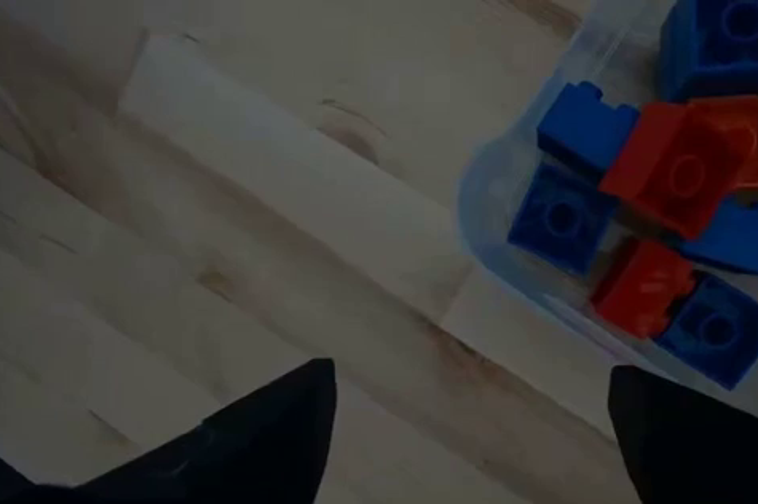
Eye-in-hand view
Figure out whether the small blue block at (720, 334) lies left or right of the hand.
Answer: Right.
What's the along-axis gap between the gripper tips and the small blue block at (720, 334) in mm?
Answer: 75 millimetres.
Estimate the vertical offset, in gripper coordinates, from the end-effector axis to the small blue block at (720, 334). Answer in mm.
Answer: Down 25 millimetres.
